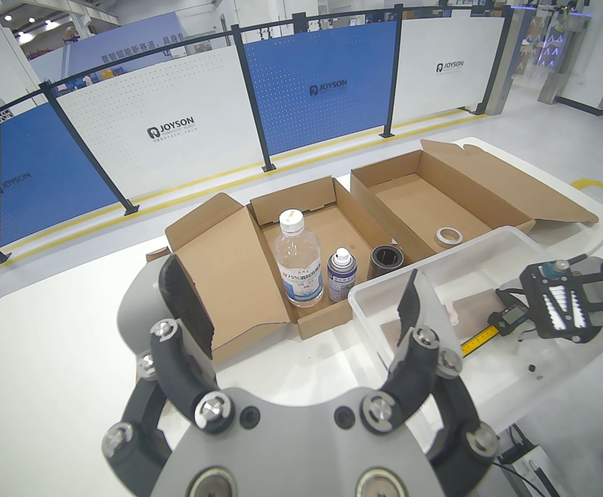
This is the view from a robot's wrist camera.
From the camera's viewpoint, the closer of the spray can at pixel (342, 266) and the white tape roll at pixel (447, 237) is the spray can.
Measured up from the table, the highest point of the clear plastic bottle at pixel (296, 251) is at 7 inches.
